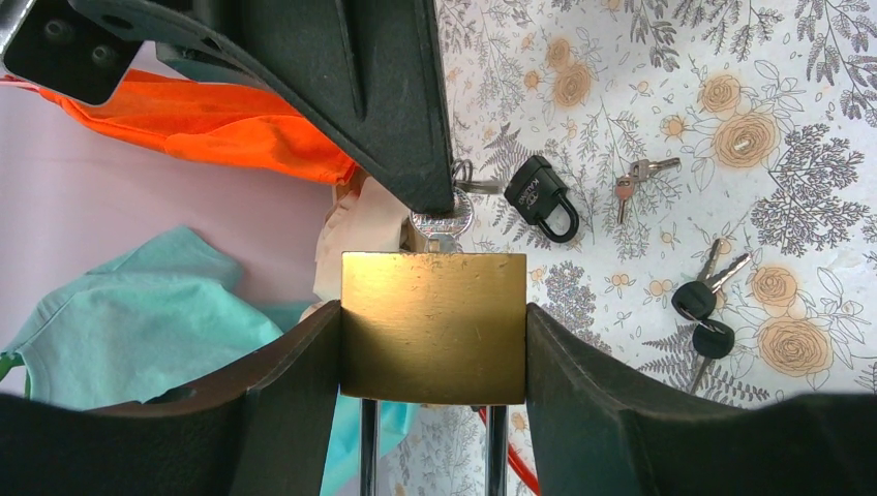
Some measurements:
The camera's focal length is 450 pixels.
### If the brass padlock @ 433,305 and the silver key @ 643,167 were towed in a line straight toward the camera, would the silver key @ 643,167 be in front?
No.

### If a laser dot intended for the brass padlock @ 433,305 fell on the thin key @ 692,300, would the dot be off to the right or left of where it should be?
Right.

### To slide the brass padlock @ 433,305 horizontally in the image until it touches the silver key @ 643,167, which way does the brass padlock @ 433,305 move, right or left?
Right.

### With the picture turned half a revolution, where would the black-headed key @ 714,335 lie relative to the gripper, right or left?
Left.

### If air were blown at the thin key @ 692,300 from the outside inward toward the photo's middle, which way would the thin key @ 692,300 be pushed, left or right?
Left.

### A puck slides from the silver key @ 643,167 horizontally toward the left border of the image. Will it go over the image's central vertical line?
Yes.

